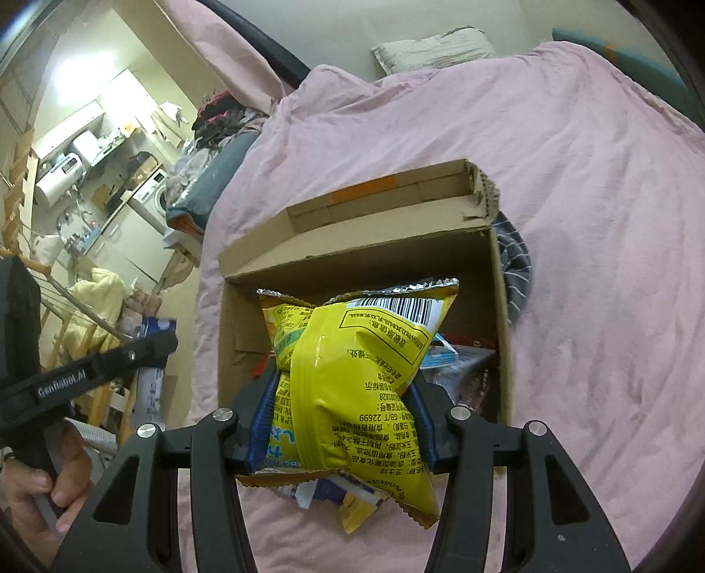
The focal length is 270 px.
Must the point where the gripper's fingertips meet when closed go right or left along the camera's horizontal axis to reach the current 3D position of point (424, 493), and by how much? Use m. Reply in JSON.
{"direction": "right", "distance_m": 0.027}

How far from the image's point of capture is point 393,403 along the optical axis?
0.256ft

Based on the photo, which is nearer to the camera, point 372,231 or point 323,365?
point 323,365

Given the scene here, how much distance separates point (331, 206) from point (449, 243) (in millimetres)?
236

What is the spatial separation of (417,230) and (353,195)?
0.20 metres

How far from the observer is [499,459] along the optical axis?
0.06 metres

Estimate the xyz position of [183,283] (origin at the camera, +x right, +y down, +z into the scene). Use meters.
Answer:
(-1.302, -0.082, 1.969)

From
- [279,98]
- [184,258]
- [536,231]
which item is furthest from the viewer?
[184,258]

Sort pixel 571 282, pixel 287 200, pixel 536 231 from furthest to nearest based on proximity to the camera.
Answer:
pixel 287 200 > pixel 536 231 > pixel 571 282

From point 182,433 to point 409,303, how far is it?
0.297ft

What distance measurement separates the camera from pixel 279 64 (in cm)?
81.9

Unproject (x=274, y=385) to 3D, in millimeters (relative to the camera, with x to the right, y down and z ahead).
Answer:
(-24, 32, 90)

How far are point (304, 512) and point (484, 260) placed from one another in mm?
327

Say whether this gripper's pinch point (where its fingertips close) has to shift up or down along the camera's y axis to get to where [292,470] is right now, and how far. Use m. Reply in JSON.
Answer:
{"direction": "down", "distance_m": 0.027}

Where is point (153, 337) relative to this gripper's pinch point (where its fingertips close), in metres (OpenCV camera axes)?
(-0.130, -0.006, 0.024)

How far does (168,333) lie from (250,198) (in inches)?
18.40

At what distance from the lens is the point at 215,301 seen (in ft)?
1.61

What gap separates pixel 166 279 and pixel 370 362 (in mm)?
2764

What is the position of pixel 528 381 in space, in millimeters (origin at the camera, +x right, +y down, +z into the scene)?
(187, 88, 214)

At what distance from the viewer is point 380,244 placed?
0.691 ft

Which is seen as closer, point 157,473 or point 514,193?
point 157,473

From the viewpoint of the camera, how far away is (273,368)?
98mm

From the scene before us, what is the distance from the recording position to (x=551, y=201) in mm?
289

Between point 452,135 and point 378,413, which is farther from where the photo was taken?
point 452,135

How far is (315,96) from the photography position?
2.428ft

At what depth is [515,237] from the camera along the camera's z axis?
0.28 metres

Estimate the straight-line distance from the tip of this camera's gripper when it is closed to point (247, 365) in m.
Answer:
0.22
